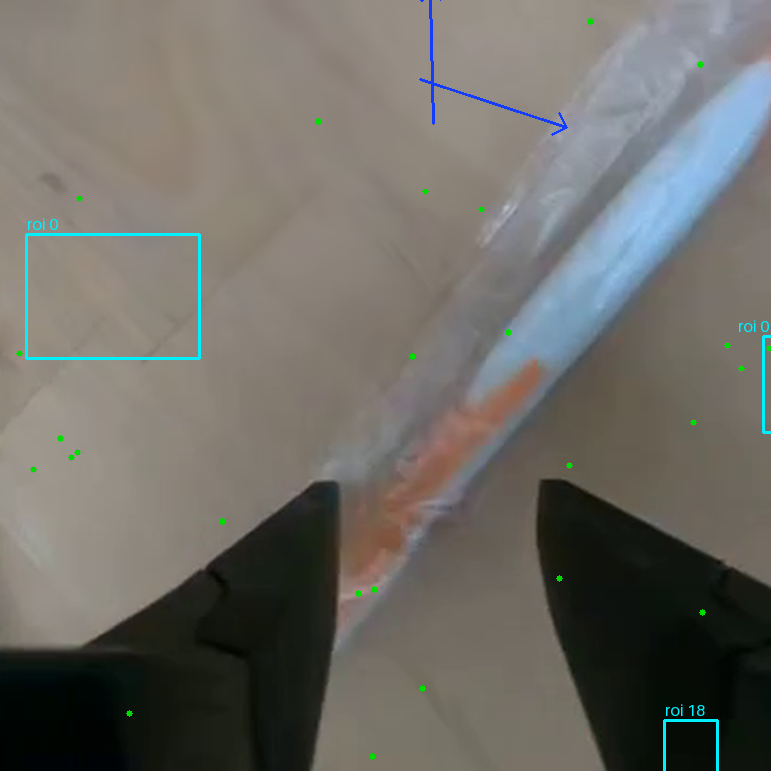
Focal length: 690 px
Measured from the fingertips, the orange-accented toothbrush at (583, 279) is 0.04 meters away.
